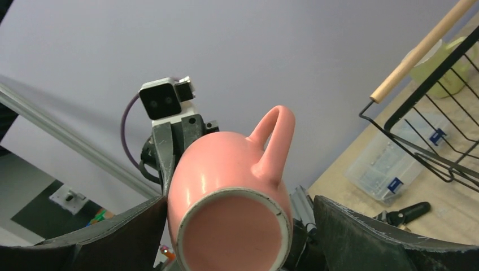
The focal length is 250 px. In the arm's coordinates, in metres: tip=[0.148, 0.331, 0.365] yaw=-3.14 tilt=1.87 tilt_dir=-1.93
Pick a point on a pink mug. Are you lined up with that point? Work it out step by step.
Pink mug: at (230, 218)
Where the gripper would land if lowered vertically: (239, 199)
Error right in the picture ≈ 0.004 m
Error up in the picture ≈ -0.034 m
Picture right, in the arm's axes = (cos(yaw), sin(yaw)) = (cos(-3.14), sin(-3.14)) = (-1.000, -0.002)
Picture up, in the arm's axes = (-sin(yaw), cos(yaw)) = (0.002, -1.000)
Move = error right × picture right + error up × picture up = 0.004 × (-1.000, -0.002) + (-0.034) × (0.002, -1.000) = (-0.004, 0.034) m
Target = tip + move = (0.148, 0.331) + (-0.004, 0.034) = (0.144, 0.365) m
Distance to move = √((-0.004)² + 0.034²) = 0.034 m
Lined up (within 0.02 m)? 0.034 ≥ 0.02, so no
